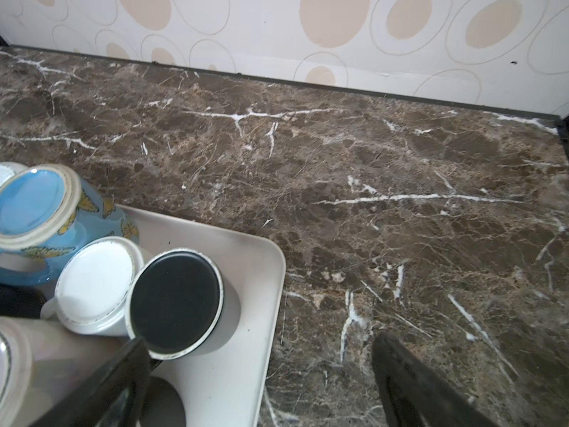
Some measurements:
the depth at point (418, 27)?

38 cm, roughly.

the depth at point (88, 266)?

20 cm, roughly.

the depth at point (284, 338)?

26 cm, roughly.

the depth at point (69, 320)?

19 cm, roughly.

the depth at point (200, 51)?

46 cm, roughly.

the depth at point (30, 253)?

19 cm, roughly.

